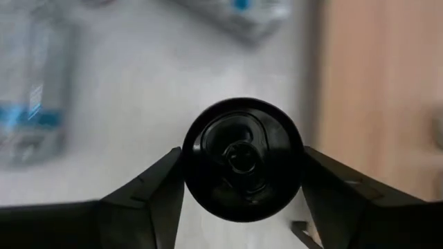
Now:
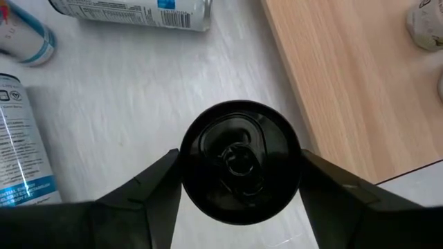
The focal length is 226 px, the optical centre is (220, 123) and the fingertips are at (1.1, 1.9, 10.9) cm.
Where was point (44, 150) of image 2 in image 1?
[63, 84]
